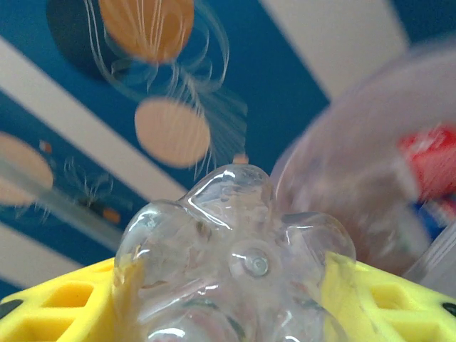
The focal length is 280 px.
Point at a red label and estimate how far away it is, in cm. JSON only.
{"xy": [431, 160], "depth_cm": 23.8}
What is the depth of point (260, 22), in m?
0.41
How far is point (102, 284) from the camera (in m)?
0.07
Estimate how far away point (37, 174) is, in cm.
80.8
